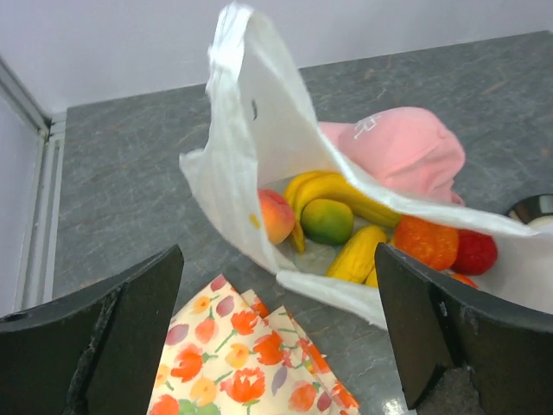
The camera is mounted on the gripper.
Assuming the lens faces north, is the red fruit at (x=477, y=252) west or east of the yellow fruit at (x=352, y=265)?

east

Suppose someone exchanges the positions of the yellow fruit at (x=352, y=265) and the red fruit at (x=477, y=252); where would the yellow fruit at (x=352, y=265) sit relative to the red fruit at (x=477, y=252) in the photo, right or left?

right

